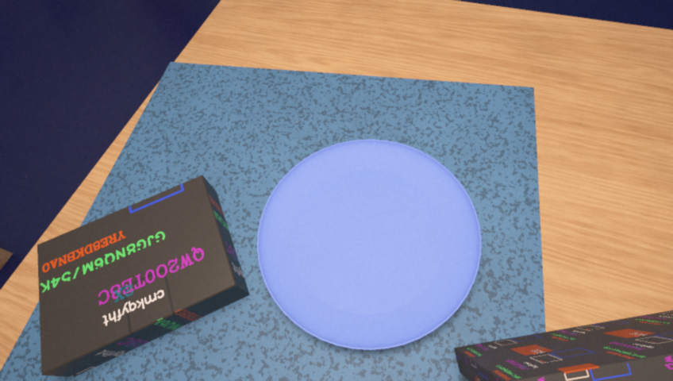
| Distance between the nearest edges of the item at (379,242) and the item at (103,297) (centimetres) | 1.5 |
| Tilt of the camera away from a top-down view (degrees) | 29 |
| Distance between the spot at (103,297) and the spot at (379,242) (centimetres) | 20.1 |
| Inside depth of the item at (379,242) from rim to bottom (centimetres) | 1.0 |
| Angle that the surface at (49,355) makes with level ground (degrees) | 0 |
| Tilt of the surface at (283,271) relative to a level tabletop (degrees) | 18 |
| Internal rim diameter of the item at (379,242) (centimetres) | 16.5 |
